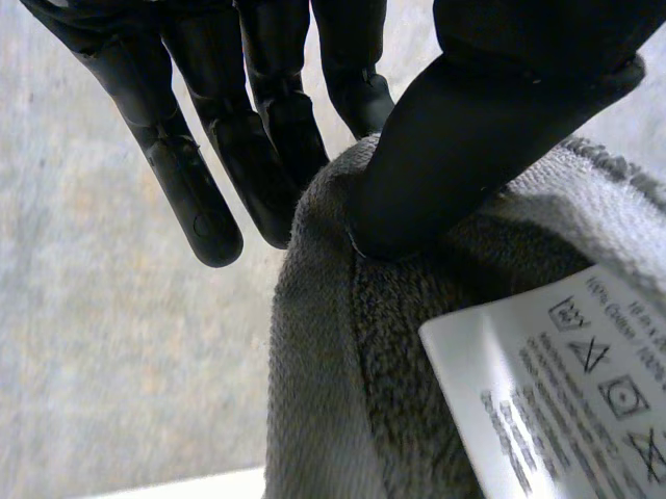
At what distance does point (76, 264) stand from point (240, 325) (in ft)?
0.810

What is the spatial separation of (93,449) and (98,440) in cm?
1.3

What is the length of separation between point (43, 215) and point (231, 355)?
330mm

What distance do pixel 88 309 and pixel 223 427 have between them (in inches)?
10.22

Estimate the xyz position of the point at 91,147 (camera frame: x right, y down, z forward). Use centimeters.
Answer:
(-35.2, -15.4, 58.7)

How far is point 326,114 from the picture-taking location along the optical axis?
69.9cm

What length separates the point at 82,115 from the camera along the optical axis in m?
0.586

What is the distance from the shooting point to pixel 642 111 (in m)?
0.819

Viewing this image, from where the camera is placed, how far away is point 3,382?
54.1cm

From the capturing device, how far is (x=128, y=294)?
0.588 meters

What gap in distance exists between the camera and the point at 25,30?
57.2 cm

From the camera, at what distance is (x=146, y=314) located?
593 millimetres

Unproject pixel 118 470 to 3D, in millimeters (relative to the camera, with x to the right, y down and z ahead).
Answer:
(-304, 306, 569)

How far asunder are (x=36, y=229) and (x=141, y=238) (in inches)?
5.30

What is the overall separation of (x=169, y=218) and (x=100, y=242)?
99mm

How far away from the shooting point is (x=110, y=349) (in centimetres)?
57.8

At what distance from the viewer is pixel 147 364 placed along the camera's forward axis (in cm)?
58.8

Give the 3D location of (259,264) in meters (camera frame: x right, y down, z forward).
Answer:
(-0.116, 0.018, 0.641)
